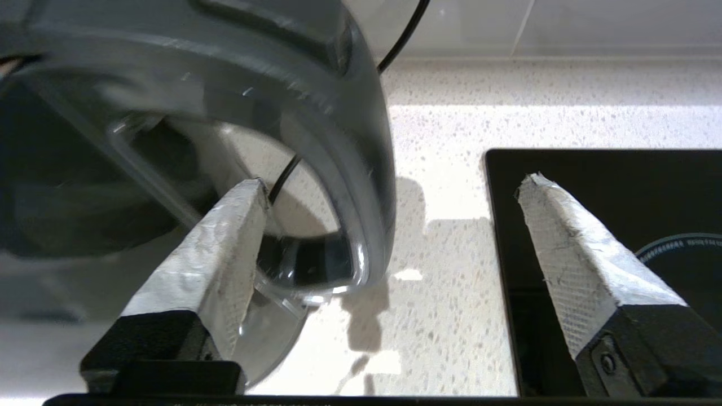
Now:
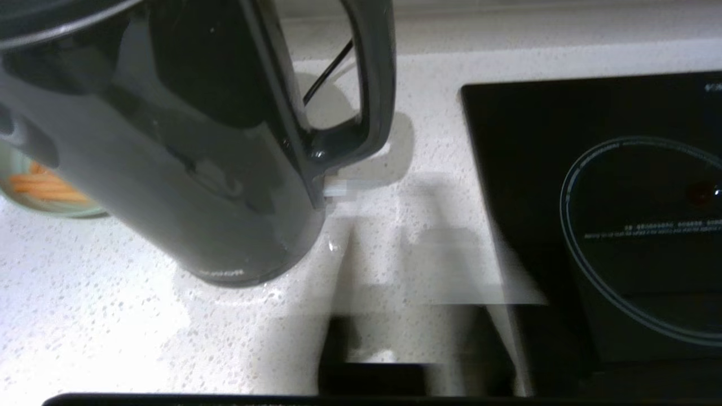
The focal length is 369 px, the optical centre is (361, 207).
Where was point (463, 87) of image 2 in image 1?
[489, 151]
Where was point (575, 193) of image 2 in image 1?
hidden
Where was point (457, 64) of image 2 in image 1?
[482, 120]
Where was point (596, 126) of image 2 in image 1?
[652, 212]
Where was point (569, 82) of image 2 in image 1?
[618, 152]
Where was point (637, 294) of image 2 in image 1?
out of view
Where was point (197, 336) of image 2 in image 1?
out of view
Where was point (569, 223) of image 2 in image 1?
hidden
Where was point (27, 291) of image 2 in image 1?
out of view
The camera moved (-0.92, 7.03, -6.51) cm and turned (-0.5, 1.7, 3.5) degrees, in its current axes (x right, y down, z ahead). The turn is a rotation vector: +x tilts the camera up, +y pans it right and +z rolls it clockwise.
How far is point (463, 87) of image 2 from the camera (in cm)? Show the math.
In image 1: (489, 151)
Lens distortion: small
With the camera's turn undone = (489, 151) rotated by (0.5, -1.7, -3.5) degrees = (473, 141)
Parallax in y = 141 - 87 = 54 px
Pixels from centre = 141 - 207 = -66 px
Depth = (focal length * move down - pixels from centre * move ahead) / parallax = (369 * 7.03 - (-66) * (-6.51)) / 54 = (2594.07 - 429.66) / 54 = 2164.41 / 54 = 40.1 cm
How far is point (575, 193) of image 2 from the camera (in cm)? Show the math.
In image 1: hidden, so can't triangulate
Estimated depth ~ 33.8 cm
